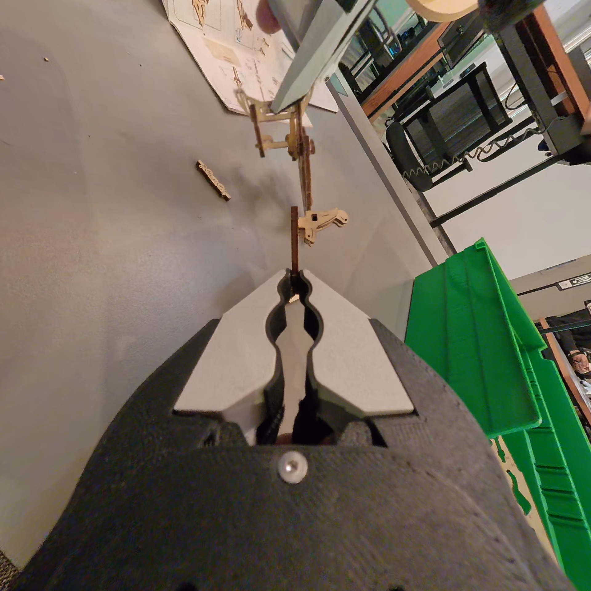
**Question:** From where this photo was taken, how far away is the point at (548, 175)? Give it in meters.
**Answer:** The depth is 3.215 meters.

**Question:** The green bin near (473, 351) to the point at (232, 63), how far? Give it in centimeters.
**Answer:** The distance is about 36.4 centimeters.

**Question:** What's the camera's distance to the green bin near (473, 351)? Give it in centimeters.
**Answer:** Depth: 20.9 centimeters.

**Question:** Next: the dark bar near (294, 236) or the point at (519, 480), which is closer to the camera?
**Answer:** I'd say the dark bar near (294, 236).

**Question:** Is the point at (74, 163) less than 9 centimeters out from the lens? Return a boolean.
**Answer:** false

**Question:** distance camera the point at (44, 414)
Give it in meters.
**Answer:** Depth: 0.087 meters.

